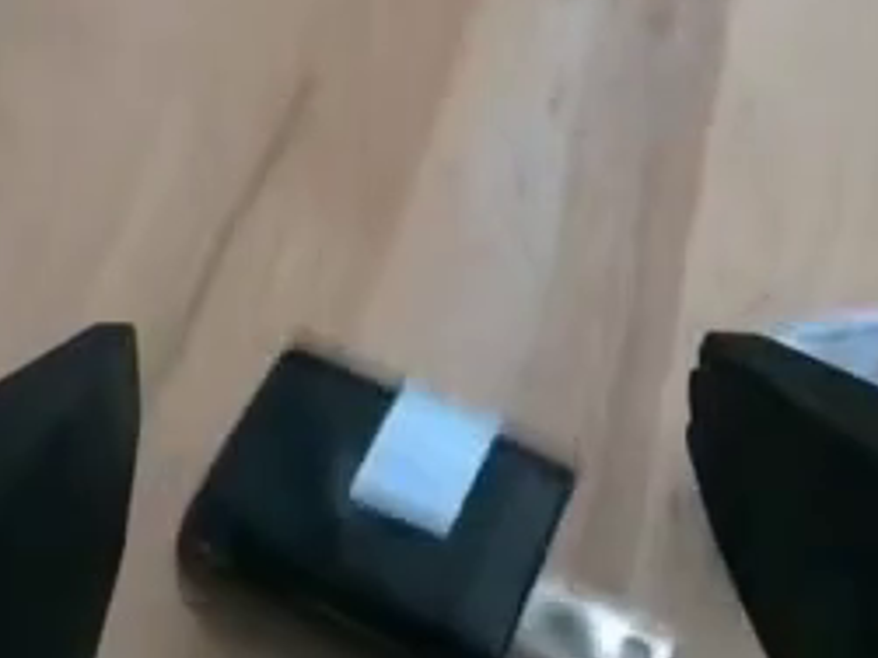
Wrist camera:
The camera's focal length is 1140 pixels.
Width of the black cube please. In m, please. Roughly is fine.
0.04 metres
